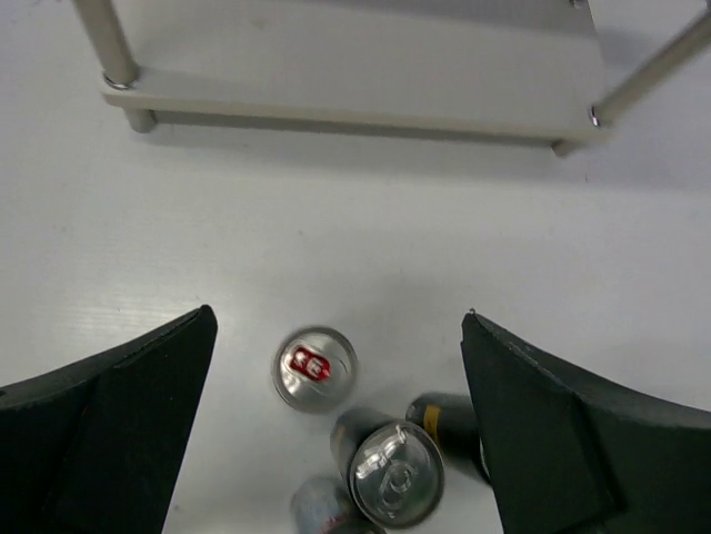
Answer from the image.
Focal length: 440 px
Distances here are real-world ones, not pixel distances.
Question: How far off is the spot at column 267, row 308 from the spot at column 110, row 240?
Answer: 15.0 centimeters

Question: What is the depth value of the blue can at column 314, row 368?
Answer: 25.8 centimeters

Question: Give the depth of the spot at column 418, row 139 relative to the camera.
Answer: 47.7 centimeters

